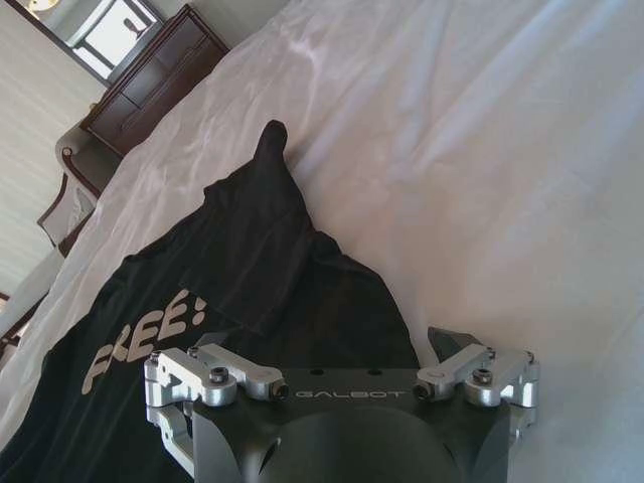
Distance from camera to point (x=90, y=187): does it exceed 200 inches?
no
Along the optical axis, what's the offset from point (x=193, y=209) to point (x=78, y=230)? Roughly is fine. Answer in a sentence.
Point (x=78, y=230) sits 43 inches further back.
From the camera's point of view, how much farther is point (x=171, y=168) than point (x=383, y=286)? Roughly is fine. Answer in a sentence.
The gap is 22 inches.
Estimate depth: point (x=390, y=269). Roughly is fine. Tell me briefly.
10 inches or so.
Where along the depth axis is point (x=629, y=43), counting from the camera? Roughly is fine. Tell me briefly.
Roughly 8 inches from the viewpoint.
